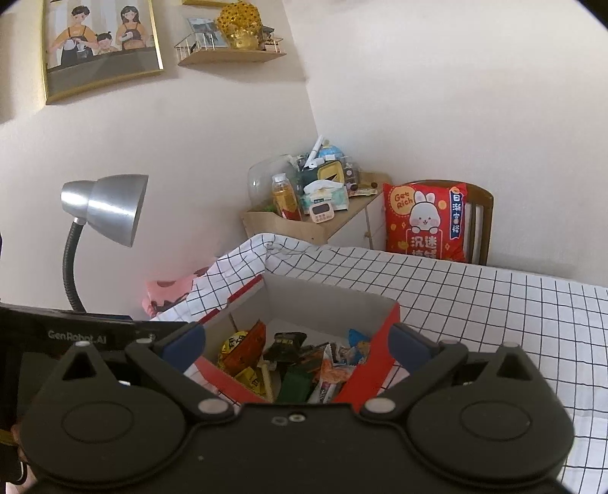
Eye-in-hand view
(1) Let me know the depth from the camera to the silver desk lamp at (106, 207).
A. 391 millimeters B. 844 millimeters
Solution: A
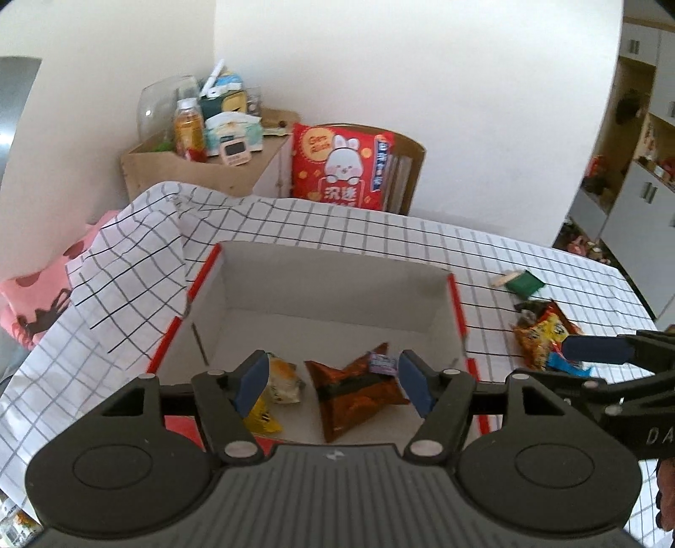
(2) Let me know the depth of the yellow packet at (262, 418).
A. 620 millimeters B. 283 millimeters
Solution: B
